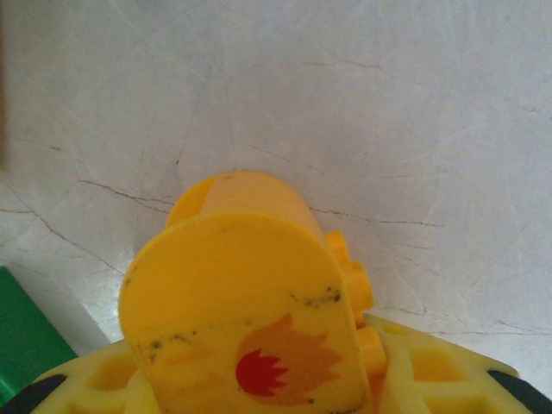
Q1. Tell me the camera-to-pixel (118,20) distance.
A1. 69 mm

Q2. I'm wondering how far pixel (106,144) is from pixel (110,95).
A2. 11 mm

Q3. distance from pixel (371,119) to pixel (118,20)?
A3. 58 mm

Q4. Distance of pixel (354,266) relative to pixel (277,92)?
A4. 41 mm

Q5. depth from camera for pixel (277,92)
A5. 75 mm

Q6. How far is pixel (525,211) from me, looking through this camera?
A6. 87 mm

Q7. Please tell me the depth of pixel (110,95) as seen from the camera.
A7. 74 mm

